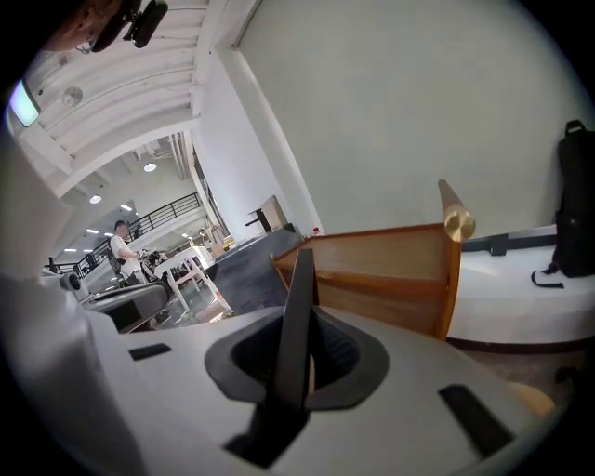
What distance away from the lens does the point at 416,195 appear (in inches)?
19.03

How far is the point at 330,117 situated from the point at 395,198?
0.511m

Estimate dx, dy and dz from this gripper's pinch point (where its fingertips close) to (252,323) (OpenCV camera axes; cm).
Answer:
(-2.1, -0.1, -3.2)

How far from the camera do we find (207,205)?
18.164ft

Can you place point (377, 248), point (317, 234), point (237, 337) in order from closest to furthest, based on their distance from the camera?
1. point (237, 337)
2. point (377, 248)
3. point (317, 234)

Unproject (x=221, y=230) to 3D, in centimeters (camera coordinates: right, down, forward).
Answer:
(-312.1, -29.3, 523.7)

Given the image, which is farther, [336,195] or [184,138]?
[184,138]

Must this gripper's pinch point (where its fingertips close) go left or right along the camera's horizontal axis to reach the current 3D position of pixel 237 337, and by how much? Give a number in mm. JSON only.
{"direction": "left", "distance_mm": 26}

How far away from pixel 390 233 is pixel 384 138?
40.6 centimetres

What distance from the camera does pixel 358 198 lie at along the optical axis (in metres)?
0.689

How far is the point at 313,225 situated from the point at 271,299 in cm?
52.0

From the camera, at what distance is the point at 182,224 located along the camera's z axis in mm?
5733

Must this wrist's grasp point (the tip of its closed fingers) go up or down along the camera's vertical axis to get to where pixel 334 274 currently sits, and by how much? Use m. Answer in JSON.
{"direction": "down", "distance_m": 0.048}

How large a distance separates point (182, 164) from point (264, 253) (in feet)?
23.286

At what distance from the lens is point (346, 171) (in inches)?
26.27

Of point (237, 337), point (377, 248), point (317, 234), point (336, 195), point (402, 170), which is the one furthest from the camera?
point (317, 234)

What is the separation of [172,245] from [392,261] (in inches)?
345.93

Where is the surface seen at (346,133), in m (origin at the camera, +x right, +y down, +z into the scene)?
(0.226, -0.501, 0.568)

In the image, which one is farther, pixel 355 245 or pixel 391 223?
pixel 391 223

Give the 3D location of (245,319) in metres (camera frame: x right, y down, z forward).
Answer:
(-0.034, 0.052, 0.079)

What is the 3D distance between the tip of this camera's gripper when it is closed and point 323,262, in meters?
0.385

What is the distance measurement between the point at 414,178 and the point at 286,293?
0.847 m

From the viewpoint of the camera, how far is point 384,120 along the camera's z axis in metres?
0.427

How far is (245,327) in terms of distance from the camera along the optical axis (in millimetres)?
70

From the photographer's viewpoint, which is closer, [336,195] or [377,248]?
[377,248]

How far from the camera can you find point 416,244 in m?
0.330

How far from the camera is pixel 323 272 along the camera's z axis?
40.1cm
